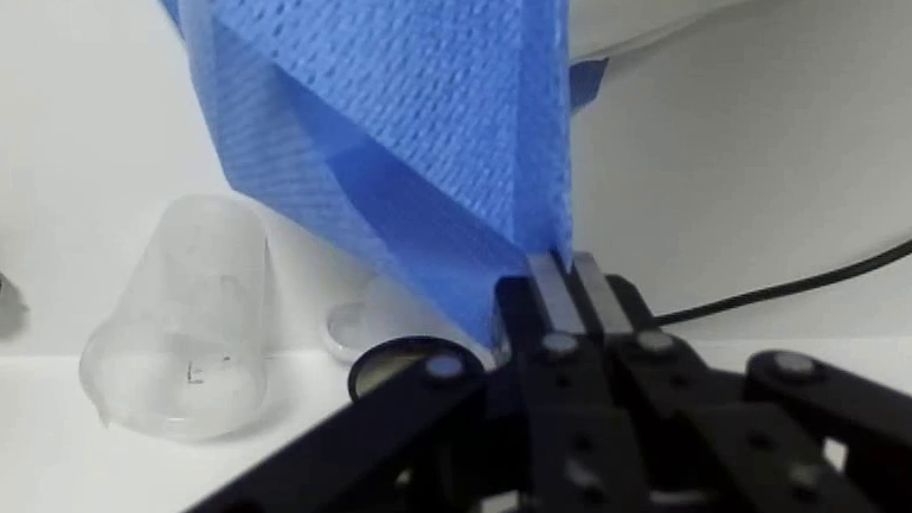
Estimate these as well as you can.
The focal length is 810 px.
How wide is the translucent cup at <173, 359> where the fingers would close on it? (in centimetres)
8.6
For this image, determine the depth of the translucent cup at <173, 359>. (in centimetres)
49.5
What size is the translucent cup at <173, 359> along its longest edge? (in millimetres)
148
